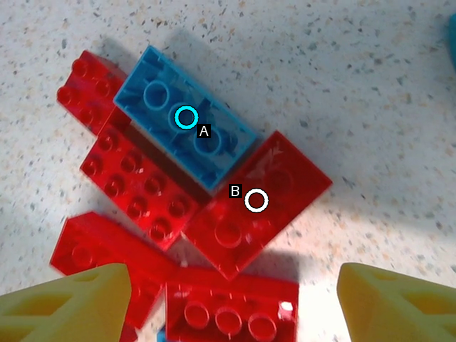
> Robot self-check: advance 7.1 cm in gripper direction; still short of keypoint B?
no
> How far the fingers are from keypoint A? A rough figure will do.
around 7 cm
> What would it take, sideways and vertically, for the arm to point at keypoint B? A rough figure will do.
right 1 cm, up 1 cm
